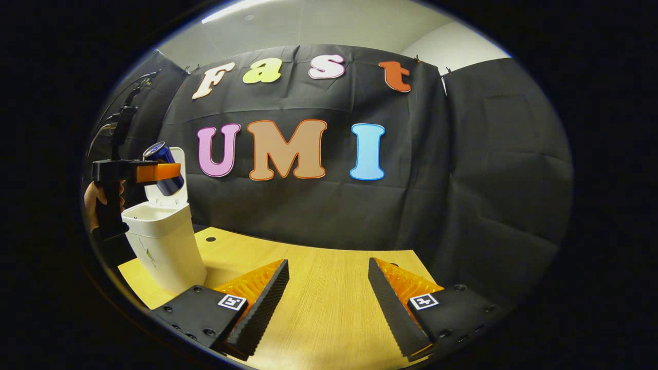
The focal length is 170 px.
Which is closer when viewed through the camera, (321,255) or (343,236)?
(321,255)

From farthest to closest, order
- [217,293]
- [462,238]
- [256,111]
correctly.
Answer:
[256,111] > [462,238] > [217,293]

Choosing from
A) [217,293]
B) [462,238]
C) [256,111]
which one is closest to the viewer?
[217,293]

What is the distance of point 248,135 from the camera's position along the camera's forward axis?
0.71 meters

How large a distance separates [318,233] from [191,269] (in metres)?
0.57

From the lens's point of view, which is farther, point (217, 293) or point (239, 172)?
point (239, 172)

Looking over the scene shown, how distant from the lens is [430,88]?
577mm

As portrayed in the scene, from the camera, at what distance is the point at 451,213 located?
66.1 cm

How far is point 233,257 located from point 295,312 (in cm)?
36.6

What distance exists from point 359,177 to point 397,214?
26.2 centimetres

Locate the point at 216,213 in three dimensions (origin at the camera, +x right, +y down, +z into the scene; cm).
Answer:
(-59.8, 7.7, 80.1)

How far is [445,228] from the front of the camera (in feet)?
2.26

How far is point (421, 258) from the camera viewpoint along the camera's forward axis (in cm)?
76.9

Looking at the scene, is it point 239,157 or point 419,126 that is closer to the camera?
point 419,126

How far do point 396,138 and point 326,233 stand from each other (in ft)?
1.92

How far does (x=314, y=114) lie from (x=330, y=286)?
0.76m

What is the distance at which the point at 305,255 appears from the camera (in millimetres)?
639

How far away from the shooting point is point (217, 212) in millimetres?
799

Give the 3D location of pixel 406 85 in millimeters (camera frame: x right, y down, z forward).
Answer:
(429, -679, 603)

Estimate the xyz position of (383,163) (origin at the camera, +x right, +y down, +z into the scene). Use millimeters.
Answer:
(259, -185, 689)

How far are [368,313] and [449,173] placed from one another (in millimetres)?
774

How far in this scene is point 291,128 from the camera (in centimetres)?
68.5

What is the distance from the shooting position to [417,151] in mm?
661
